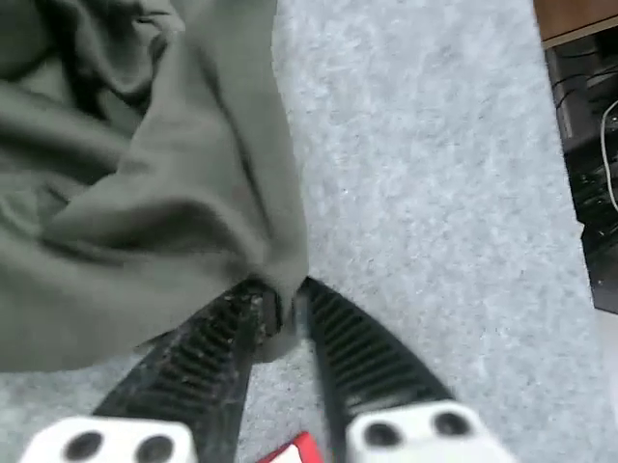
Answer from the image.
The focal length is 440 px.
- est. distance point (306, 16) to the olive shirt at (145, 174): 11 centimetres
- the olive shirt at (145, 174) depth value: 17 centimetres
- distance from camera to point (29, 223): 17 centimetres
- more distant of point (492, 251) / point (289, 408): Point (492, 251)
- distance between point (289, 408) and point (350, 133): 15 centimetres
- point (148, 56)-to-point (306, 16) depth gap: 4 centimetres
